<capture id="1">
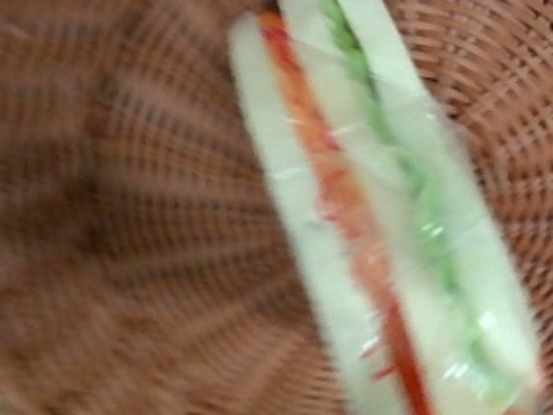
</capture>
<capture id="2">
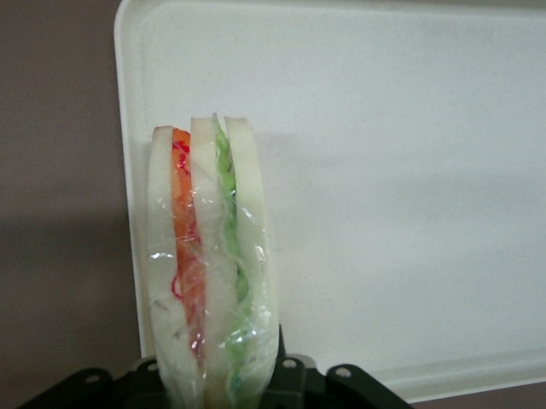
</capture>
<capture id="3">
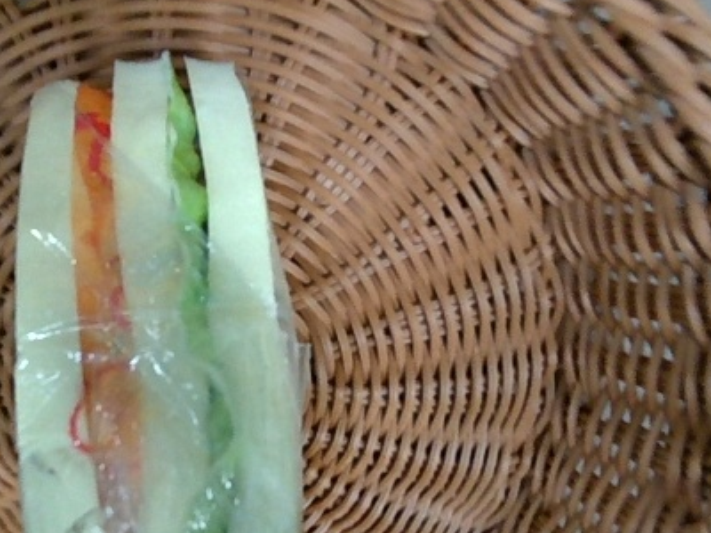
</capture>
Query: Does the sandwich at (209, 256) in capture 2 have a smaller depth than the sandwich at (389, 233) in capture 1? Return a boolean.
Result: true
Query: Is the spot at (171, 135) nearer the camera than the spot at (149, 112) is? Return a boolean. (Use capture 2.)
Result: true
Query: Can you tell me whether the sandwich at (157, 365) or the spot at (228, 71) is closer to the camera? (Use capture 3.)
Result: the sandwich at (157, 365)
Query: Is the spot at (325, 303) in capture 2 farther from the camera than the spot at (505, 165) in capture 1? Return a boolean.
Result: false
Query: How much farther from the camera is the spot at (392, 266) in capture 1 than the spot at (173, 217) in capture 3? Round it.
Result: 6 cm
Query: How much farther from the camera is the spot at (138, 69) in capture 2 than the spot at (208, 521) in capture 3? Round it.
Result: 8 cm
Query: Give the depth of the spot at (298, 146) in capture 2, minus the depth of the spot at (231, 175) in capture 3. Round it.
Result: 8 cm
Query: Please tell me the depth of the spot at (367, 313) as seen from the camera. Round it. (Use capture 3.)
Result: 20 cm
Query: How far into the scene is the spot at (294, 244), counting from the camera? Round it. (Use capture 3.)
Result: 19 cm
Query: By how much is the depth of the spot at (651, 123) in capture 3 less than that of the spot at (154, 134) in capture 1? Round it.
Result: 10 cm
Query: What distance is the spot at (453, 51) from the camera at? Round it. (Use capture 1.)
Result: 25 cm
